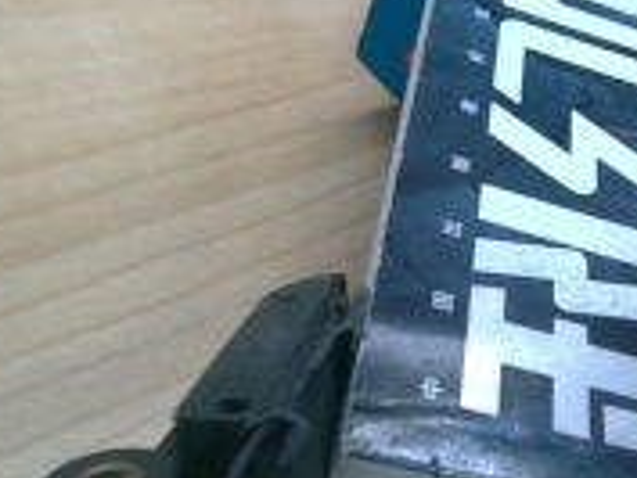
1. Between the surface at (224, 242) and the surface at (98, 217), how far is it, in cm?
~2.4 centimetres
2. What's the range from the camera to the surface at (520, 425), in cm?
~8.0 centimetres
3. How far off is the surface at (217, 379) from whoever took this picture, in cm?
~7.6 centimetres
4. Is the surface at (98, 217) less than 10 centimetres out from the lens? (yes/no)
no
